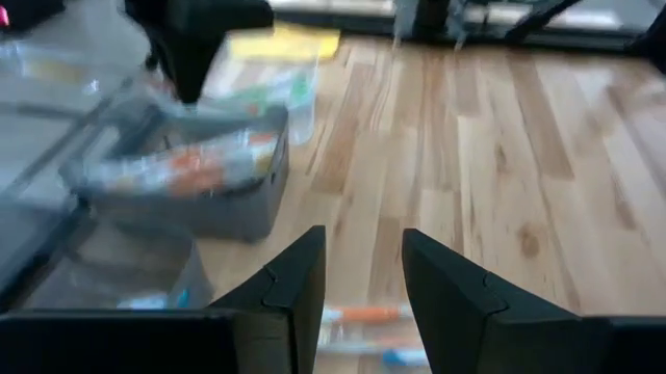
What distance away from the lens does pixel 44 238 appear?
32.5 centimetres

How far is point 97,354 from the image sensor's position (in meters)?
0.035

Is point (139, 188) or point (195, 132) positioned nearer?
point (139, 188)

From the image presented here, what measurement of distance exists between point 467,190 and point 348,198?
138 mm

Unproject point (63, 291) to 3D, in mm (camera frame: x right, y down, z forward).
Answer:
(-254, 95, 312)

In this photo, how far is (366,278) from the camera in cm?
31.7

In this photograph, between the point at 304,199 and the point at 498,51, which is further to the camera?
the point at 498,51

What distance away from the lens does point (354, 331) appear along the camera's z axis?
286mm

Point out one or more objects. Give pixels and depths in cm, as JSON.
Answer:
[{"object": "orange toothbrush", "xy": [364, 313], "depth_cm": 29.2}]

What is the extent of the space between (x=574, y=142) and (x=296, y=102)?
37.4 cm

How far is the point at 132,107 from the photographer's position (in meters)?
0.380

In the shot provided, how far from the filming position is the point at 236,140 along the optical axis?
0.370 meters

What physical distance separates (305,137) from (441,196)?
0.190m

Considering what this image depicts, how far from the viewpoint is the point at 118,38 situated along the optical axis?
255.7cm

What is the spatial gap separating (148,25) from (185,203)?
157 millimetres

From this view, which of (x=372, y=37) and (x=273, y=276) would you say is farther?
(x=372, y=37)

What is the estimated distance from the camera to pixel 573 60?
57.5 cm

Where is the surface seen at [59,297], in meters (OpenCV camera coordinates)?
(-0.254, 0.099, 0.307)
